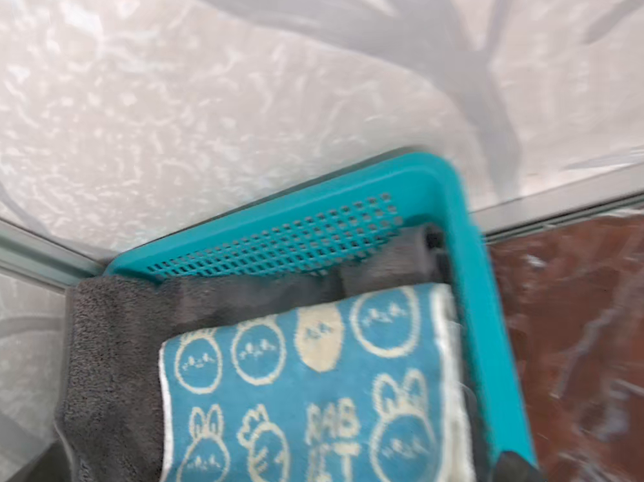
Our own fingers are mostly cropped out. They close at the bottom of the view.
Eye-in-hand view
Operator: how much further forward from the gripper tips to the teal basket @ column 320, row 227
Robot: 257 mm
Operator: The grey towel @ column 126, row 316: nearer than 600 mm to the end effector's fingertips? (Y/N)
Robot: Y
Operator: How far left/right must the TCP travel to sit in line with the teal basket?
Robot: right 39 mm
Operator: Give the along-axis distance from the fingertip plane to the cloth @ column 315, row 420.
Robot: 162 mm
